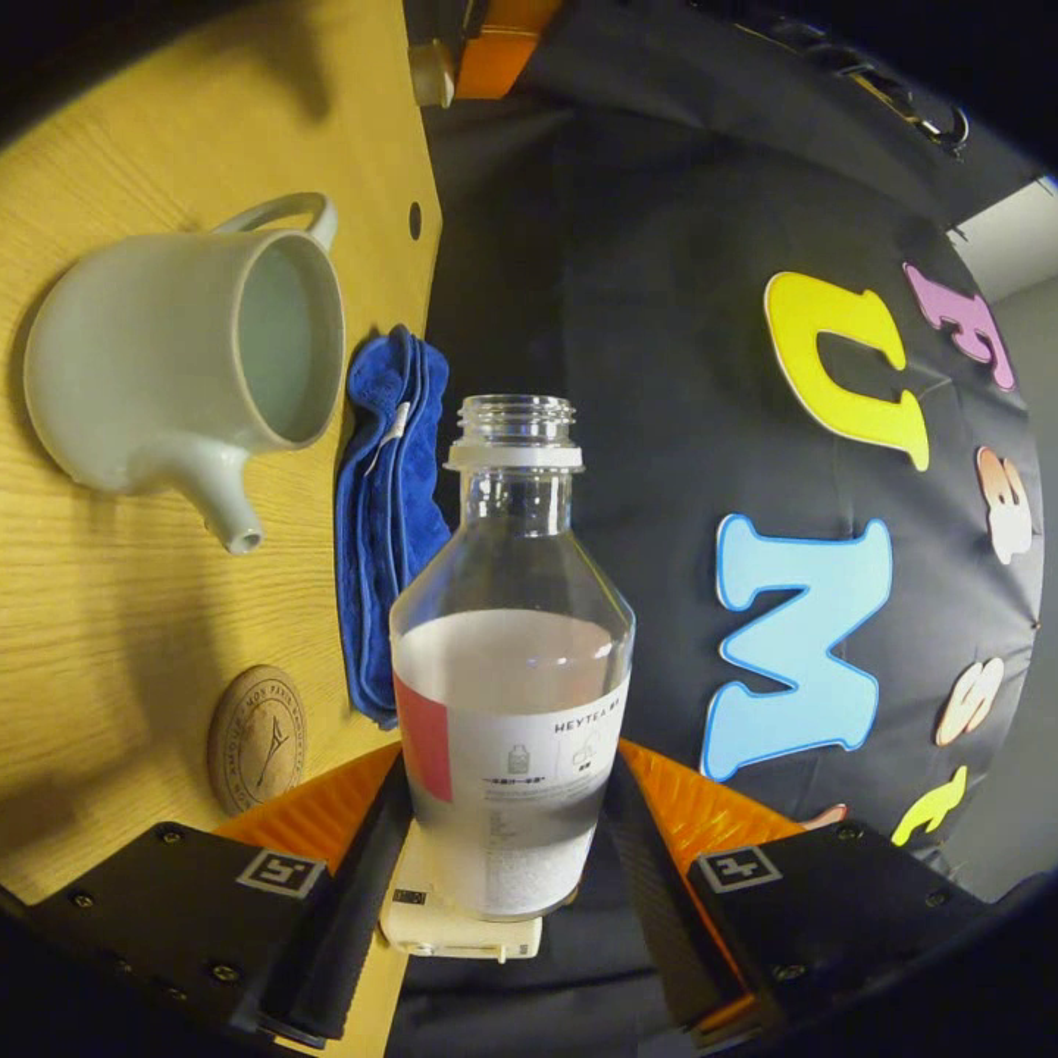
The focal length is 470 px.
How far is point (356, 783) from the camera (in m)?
0.103
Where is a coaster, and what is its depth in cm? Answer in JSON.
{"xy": [257, 729], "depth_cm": 18.9}
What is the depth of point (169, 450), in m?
0.094
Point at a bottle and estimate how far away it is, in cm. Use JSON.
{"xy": [512, 619], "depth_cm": 9.0}
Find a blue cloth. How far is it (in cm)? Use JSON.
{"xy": [388, 519], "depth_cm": 31.4}
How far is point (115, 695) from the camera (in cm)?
11.3
